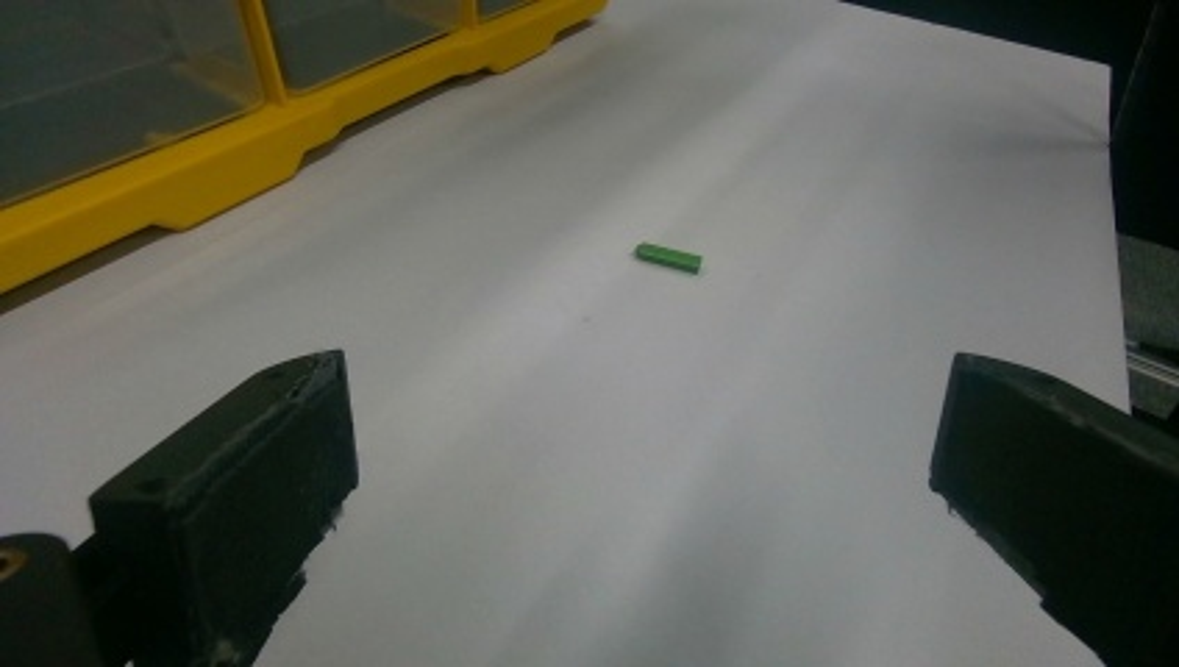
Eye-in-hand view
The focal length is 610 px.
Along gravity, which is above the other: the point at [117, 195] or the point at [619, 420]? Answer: The point at [117, 195] is higher.
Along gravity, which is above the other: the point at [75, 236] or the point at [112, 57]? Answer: The point at [112, 57] is higher.
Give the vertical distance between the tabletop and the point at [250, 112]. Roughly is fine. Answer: Its height is 25 mm.
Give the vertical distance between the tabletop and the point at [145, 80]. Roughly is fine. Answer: It's 47 mm up.
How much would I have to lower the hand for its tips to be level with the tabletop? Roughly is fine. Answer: The drop is 63 mm.
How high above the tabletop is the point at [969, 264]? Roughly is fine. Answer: Its height is 0 mm.
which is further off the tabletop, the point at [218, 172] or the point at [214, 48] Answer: The point at [214, 48] is higher.
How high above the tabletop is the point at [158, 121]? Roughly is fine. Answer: It's 33 mm up.
